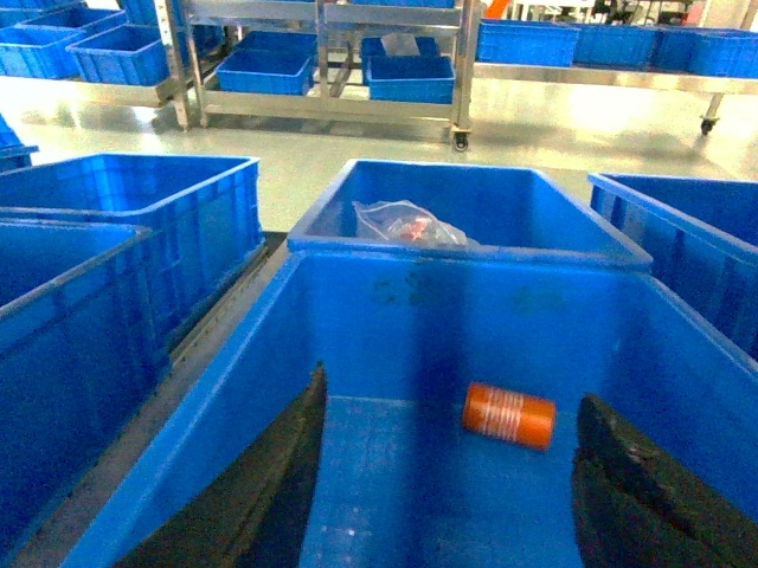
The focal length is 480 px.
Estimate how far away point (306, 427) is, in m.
0.083
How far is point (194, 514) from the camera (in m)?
0.064
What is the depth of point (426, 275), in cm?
42.4
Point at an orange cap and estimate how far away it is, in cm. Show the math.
Pixel: (508, 414)
Edges: (465, 405), (553, 427)
Size in pixels = √((553 − 465)² + (427 − 405)²) = 91 px
Physical size ≈ 7.6 cm
Depth = focal length × physical size ÷ size in pixels = 480 × 7.6 ÷ 91 = 40.1 cm
